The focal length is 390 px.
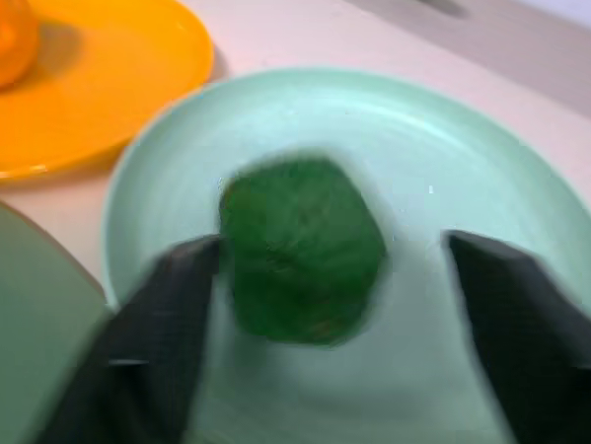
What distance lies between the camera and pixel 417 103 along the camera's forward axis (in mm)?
219

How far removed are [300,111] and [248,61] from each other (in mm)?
78

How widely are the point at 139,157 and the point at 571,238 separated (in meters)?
0.188

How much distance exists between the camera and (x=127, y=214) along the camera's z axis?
5.54 inches

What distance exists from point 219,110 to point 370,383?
14.1 cm

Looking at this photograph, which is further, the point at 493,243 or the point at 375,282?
the point at 375,282

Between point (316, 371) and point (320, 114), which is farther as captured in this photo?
point (320, 114)

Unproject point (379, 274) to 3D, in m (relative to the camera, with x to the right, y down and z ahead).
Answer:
(0.024, 0.015, 0.110)

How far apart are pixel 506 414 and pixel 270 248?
0.211ft

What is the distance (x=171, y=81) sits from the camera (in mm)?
223

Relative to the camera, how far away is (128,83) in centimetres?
22.3

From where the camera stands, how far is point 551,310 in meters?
0.067

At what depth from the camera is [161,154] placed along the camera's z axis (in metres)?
0.163

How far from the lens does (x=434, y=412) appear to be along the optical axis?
122mm

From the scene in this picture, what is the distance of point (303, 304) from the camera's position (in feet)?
0.349

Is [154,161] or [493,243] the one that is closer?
[493,243]

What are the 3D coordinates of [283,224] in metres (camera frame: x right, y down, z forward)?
(-0.003, 0.001, 0.106)
